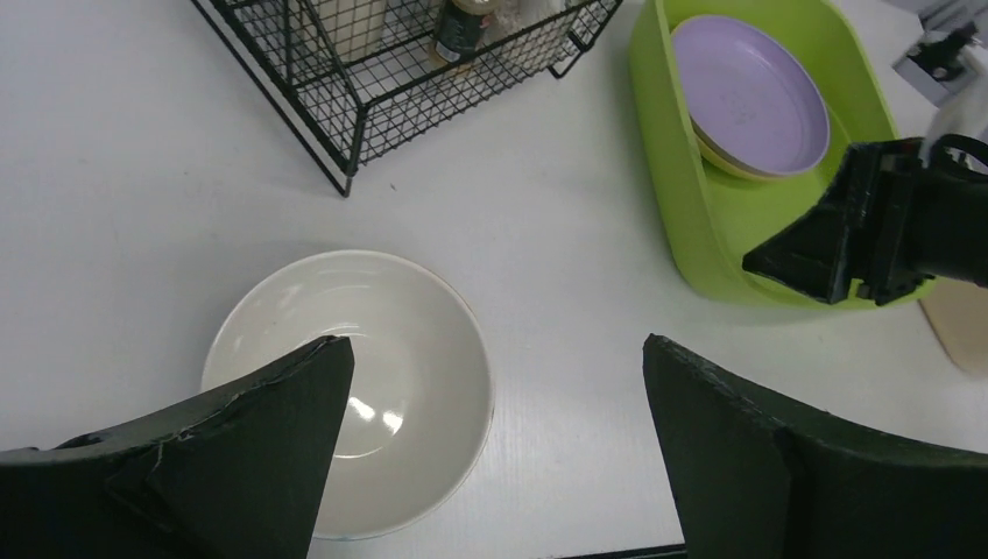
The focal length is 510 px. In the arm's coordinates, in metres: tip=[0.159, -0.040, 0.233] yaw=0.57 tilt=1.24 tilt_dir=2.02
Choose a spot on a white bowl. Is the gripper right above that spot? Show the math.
White bowl: pixel (386, 397)
Going straight down, the gripper lands at: (388, 411)
Gap right in the image ≈ -0.003 m
Gap up in the image ≈ 0.009 m
Image right, in the arm's axes = (cos(yaw), sin(yaw)) = (cos(0.57), sin(0.57)) = (0.842, 0.540)
Image up, in the arm's axes = (-sin(yaw), cos(yaw)) = (-0.540, 0.842)
Move = gap right · image right + gap up · image up = -0.003 · (0.842, 0.540) + 0.009 · (-0.540, 0.842) = (-0.007, 0.006) m
Target = tip + move = (0.159, -0.040) + (-0.007, 0.006) = (0.152, -0.034) m
Distance to move = √((-0.007)² + 0.006²) = 0.009 m
Lined up (within 0.02 m)? 0.009 < 0.02, so yes
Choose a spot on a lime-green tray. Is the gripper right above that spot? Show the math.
Lime-green tray: pixel (689, 198)
Going straight down, the gripper lands at: (388, 411)
Gap right in the image ≈ 0.221 m
Gap up in the image ≈ 0.173 m
Image right, in the arm's axes = (cos(yaw), sin(yaw)) = (cos(0.57), sin(0.57)) = (0.842, 0.540)
Image up, in the arm's axes = (-sin(yaw), cos(yaw)) = (-0.540, 0.842)
Move = gap right · image right + gap up · image up = 0.221 · (0.842, 0.540) + 0.173 · (-0.540, 0.842) = (0.093, 0.265) m
Target = tip + move = (0.159, -0.040) + (0.093, 0.265) = (0.252, 0.225) m
Distance to move = √(0.093² + 0.265²) = 0.281 m
Lined up (within 0.02 m)? 0.281 ≥ 0.02, so no
